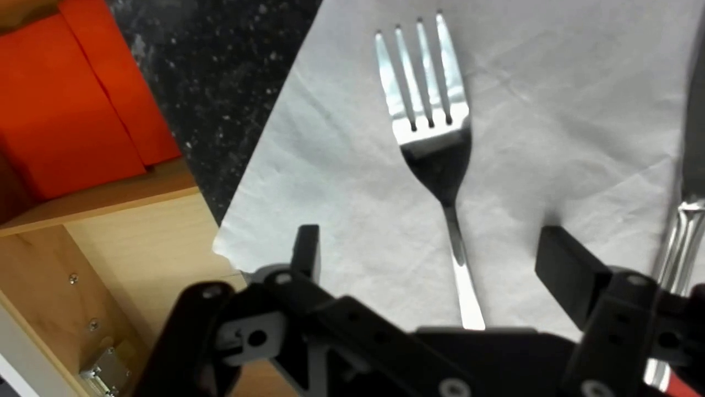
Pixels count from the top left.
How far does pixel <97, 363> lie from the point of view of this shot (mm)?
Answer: 391 mm
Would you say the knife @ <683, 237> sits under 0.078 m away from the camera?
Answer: no
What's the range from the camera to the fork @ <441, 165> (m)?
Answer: 0.153 m
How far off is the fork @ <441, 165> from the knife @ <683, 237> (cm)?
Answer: 9.7 cm
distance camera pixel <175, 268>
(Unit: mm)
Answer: 405 mm
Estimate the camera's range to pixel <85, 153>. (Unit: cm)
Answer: 33.8 cm
